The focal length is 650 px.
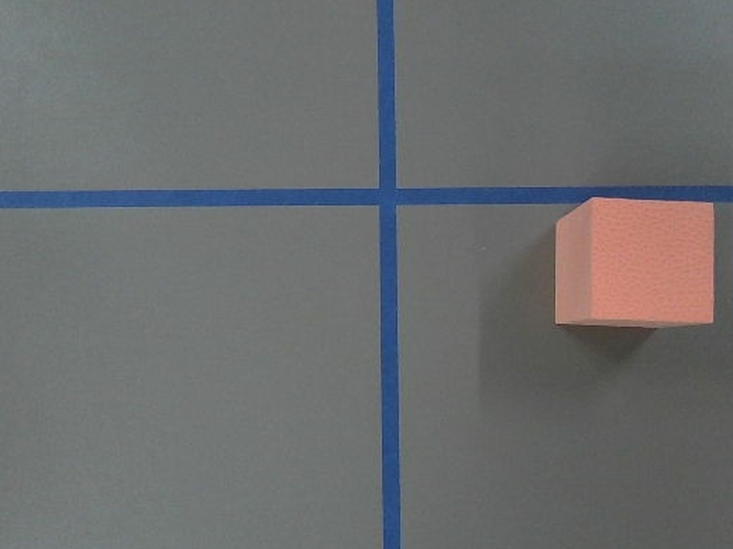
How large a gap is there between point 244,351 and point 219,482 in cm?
7.6

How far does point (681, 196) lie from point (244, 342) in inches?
10.65

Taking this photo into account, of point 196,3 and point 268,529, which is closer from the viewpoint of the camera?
point 268,529

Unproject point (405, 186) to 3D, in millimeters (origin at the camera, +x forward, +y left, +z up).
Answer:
(387, -23, 52)

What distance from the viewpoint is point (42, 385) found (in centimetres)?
37.8

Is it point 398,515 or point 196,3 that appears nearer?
point 398,515

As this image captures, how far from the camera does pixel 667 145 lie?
0.389 metres

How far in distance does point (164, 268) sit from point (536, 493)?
25.1 centimetres

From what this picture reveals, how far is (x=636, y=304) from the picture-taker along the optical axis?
31.8 cm

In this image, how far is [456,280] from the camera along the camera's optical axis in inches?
15.04

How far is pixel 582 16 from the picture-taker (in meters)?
0.396

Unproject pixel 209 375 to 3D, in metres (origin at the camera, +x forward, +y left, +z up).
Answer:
(0.378, 0.091, -0.058)

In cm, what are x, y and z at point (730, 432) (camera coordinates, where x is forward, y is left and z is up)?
(37.3, -21.0, -9.2)

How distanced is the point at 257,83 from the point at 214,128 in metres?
0.037

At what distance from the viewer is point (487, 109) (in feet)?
1.283

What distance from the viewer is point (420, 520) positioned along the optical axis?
370 mm

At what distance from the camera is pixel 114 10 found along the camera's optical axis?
0.398m

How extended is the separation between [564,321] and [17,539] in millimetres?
334

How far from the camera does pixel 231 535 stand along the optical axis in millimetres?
370
